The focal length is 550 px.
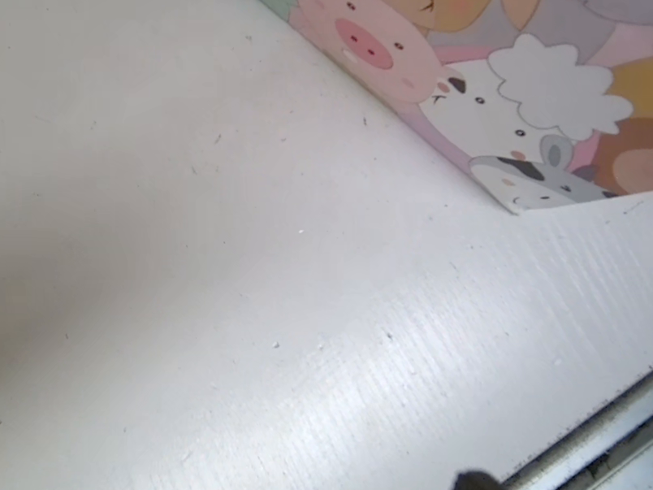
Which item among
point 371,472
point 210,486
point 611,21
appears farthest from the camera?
point 371,472

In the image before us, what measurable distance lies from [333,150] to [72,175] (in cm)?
12.2

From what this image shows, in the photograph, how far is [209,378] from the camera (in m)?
0.24

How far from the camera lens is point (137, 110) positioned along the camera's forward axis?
23.5 centimetres

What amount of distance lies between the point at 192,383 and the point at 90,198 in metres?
0.09

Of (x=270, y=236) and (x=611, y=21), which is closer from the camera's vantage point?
(x=611, y=21)

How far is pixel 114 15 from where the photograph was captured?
0.23m

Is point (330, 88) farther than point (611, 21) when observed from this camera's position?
Yes

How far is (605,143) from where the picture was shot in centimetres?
21.1

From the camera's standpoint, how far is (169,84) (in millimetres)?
240

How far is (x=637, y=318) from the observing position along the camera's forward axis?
0.31 m

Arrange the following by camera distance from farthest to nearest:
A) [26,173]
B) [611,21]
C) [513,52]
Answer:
[26,173]
[513,52]
[611,21]

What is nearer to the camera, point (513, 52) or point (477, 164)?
point (513, 52)

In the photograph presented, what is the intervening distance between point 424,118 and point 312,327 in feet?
0.33

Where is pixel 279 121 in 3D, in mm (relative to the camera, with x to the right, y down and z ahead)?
(-23, -55, 257)

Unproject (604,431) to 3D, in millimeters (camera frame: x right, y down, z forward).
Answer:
(121, 78, 300)

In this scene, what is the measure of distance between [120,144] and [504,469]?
222mm

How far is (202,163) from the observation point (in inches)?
9.61

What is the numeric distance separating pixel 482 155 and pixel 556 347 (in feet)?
0.32

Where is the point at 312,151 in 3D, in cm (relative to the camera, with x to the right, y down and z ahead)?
(-0.9, -4.2, 26.1)

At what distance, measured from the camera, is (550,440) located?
0.955ft

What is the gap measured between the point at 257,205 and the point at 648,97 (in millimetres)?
142

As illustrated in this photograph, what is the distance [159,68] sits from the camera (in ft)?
0.79
